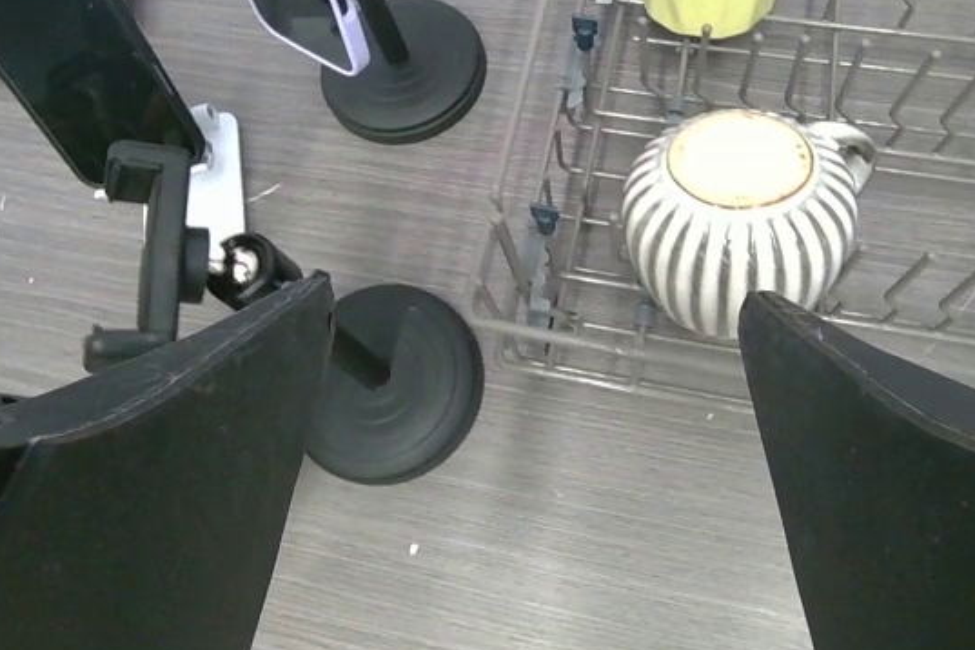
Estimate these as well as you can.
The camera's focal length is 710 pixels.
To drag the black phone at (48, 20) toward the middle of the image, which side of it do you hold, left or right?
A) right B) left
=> A)
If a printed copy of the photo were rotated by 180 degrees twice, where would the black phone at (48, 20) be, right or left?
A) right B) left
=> B)
